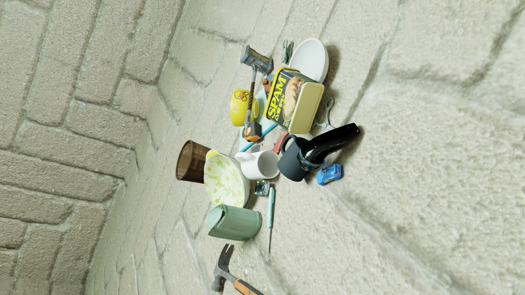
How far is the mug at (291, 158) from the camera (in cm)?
87.5
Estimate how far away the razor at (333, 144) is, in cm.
78.0
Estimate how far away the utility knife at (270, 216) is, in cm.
95.4
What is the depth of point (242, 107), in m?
1.124
